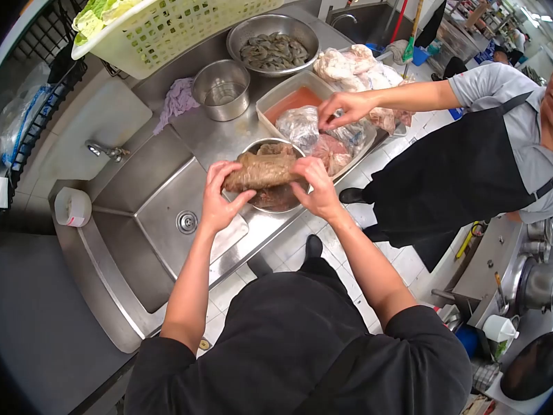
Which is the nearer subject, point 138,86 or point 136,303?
point 138,86

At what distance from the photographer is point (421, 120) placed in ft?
5.20

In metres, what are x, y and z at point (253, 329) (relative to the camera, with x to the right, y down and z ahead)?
(-0.039, 0.193, 0.296)

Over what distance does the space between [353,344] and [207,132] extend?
71.5cm

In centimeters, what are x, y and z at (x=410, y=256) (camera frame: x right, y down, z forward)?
(110.8, 42.3, 147.8)

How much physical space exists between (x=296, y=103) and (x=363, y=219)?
1.08 m

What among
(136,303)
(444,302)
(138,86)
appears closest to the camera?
(138,86)

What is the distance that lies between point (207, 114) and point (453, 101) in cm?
80.3

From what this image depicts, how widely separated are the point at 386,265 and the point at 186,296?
0.41 meters

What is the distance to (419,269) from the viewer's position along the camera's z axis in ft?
4.77

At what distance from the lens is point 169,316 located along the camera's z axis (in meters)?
0.35

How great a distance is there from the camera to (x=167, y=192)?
99.8 cm

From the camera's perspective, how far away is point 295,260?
1.44 metres

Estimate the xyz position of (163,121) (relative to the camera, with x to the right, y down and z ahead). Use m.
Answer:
(-0.430, -0.319, 0.673)

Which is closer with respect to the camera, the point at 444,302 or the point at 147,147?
the point at 147,147

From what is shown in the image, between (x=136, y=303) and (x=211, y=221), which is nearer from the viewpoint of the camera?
(x=211, y=221)

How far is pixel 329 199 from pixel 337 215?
43 millimetres

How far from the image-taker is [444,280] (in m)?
1.49

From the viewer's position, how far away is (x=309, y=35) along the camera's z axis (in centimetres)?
59.5

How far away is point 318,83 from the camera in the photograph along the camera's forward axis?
0.65 metres

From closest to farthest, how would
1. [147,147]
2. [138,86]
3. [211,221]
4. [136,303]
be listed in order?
[211,221], [138,86], [136,303], [147,147]

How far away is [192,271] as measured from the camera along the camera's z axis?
0.40 metres

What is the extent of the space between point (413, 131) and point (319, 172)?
6.194 feet
